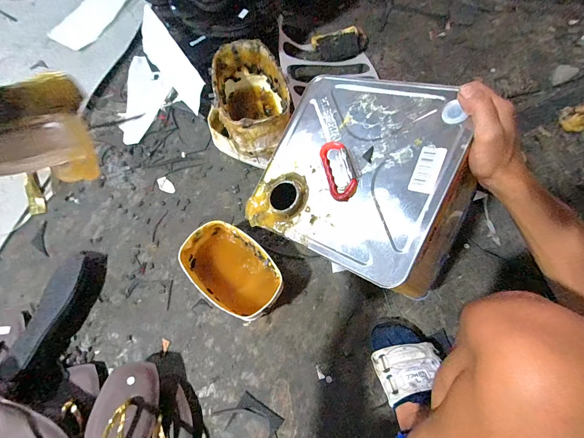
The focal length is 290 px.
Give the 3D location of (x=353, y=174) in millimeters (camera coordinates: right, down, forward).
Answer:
(75, -55, 358)

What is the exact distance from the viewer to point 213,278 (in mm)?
592

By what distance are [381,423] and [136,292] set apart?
20.64 inches

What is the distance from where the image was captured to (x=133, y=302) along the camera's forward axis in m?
0.587

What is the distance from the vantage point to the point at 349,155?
36.7 centimetres

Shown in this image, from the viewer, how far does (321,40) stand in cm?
78.8

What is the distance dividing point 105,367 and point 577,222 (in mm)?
740

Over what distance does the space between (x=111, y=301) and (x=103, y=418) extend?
20.7 centimetres

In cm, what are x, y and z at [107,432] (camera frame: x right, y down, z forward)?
(-28.0, 32.4, 44.3)

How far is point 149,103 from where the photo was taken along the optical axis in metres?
0.734

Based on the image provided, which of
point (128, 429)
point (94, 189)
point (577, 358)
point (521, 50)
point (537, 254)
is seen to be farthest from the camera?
point (521, 50)

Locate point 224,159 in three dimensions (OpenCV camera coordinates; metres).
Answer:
(-0.162, -0.142, 0.696)

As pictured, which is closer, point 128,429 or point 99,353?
point 128,429

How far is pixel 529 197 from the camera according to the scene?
0.982ft

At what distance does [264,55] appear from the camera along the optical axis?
0.551 metres

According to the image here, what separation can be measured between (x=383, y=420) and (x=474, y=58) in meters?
0.930

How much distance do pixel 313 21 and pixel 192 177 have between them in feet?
1.846

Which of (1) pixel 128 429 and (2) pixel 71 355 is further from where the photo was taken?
(2) pixel 71 355

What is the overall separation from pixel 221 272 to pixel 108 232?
0.275 metres

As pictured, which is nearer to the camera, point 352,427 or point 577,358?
point 577,358

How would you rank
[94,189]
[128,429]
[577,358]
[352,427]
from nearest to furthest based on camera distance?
[577,358]
[128,429]
[352,427]
[94,189]

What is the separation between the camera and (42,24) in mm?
797

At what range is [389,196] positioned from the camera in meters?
0.332
